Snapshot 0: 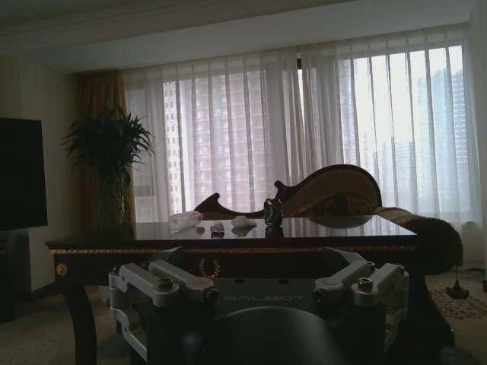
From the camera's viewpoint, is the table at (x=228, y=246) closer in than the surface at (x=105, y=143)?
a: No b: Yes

b

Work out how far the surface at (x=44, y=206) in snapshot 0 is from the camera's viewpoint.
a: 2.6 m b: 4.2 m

a

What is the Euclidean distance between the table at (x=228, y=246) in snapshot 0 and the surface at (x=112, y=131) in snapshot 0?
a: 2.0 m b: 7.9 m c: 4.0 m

a

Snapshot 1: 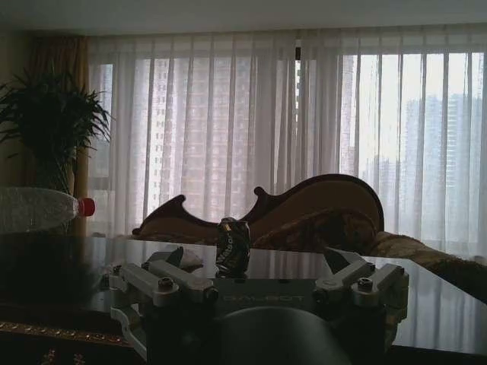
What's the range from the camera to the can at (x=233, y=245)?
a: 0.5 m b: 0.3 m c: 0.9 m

a

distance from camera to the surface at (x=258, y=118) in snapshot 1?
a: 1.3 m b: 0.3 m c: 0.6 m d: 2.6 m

d

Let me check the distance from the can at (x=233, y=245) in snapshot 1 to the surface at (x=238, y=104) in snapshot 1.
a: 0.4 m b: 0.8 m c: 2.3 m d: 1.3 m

c

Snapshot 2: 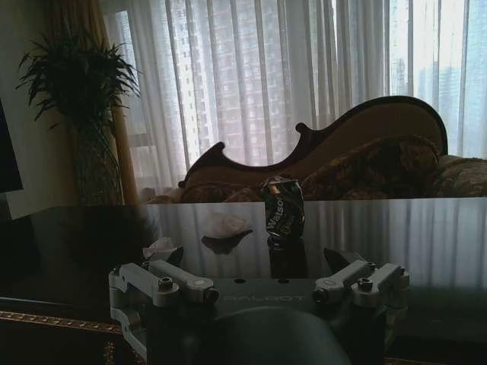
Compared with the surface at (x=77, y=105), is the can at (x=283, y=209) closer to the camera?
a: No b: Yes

b

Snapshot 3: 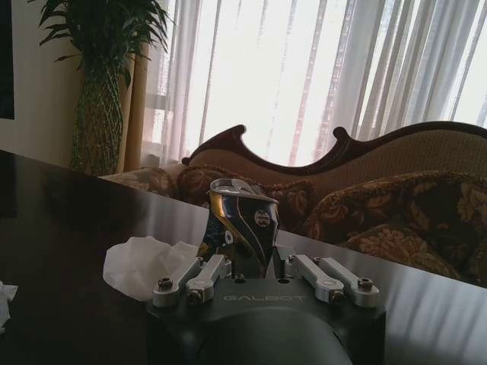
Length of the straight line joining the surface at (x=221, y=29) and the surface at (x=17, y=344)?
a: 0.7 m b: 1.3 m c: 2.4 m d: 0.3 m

c

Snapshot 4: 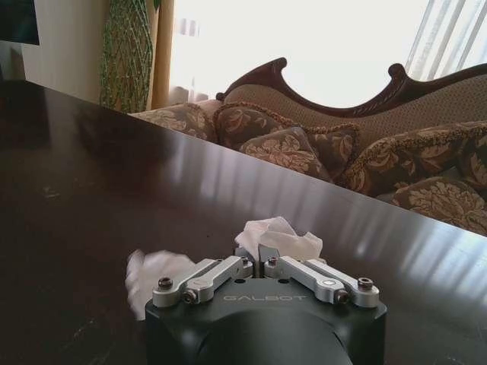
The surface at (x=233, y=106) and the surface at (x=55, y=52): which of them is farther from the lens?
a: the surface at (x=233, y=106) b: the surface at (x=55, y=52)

b

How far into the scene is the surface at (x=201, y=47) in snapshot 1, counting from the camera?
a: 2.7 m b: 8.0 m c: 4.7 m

a

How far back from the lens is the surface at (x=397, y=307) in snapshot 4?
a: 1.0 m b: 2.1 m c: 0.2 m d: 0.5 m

c

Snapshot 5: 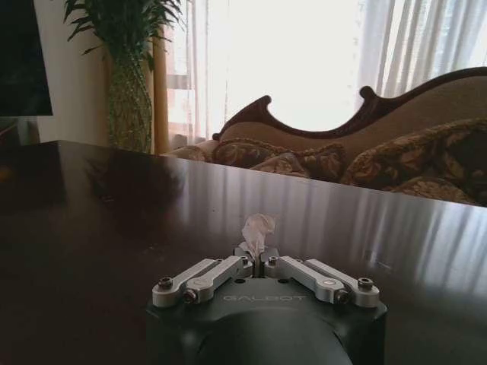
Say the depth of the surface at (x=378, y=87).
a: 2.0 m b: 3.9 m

a

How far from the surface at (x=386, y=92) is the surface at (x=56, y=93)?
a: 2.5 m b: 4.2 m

a

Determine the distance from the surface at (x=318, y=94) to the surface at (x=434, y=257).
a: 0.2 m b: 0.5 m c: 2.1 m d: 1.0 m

c

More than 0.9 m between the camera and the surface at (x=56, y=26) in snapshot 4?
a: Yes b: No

a

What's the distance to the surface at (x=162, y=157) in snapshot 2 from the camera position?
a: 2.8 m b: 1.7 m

a

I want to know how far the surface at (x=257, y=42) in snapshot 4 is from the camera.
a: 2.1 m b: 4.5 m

a

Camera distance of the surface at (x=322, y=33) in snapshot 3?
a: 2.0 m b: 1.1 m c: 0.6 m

a

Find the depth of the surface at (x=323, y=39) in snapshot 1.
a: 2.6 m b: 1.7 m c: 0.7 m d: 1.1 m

a

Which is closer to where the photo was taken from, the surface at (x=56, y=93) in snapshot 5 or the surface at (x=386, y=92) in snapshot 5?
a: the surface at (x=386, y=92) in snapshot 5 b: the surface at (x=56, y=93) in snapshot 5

a

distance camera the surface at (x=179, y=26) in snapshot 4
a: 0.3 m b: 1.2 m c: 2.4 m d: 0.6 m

c

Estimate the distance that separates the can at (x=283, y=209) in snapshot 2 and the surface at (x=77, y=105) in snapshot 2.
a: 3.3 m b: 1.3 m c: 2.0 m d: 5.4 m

c

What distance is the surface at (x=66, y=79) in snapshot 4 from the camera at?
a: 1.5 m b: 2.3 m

b

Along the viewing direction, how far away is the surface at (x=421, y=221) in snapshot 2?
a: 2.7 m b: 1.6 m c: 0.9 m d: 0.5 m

d

